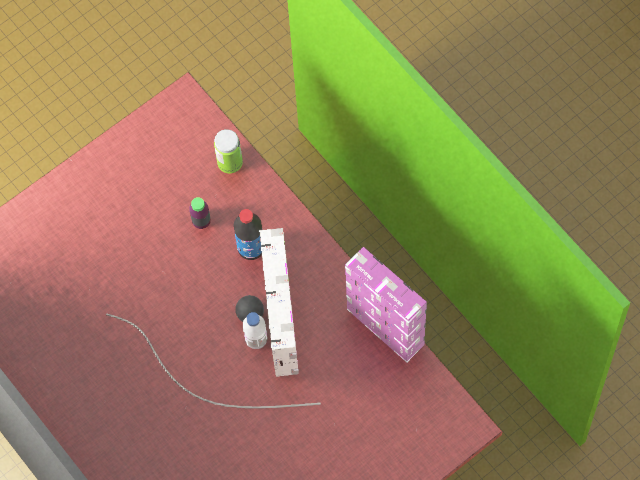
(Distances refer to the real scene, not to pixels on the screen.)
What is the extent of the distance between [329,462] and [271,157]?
1.38 m

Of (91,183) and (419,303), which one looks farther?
(91,183)

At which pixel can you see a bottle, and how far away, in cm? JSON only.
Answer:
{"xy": [199, 213], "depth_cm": 489.4}

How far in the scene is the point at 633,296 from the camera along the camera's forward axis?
5.71 metres

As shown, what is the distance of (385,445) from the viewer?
15.609 ft

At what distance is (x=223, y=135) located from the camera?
4.91 metres

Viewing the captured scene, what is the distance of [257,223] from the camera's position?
4801 mm

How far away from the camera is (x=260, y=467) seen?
4746 millimetres

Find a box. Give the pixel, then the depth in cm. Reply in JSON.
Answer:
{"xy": [279, 302], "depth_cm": 468.6}

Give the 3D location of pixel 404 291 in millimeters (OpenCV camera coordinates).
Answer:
(186, 113, 4585)

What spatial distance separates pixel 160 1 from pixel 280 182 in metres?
1.27

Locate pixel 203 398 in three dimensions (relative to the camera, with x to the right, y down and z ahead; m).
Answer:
(-0.269, 0.366, 4.808)

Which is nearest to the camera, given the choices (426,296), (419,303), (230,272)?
(419,303)

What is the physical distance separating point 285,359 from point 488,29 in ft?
5.50

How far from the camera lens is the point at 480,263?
5.26m

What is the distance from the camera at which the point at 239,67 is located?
6.00 metres

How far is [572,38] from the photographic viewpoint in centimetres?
601.0

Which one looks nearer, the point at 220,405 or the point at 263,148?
the point at 220,405

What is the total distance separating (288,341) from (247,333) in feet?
0.49
